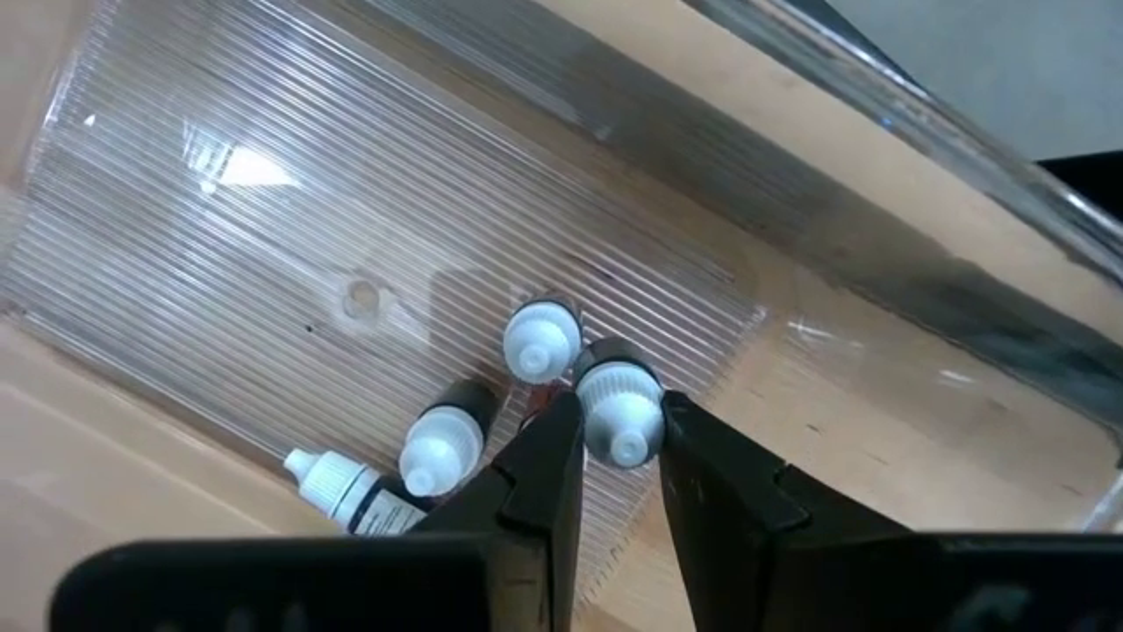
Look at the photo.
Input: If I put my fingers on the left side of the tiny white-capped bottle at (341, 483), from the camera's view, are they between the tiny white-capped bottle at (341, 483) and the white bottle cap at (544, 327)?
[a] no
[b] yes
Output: [a] no
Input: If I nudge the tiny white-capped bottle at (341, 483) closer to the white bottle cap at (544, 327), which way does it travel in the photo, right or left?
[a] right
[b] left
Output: [a] right
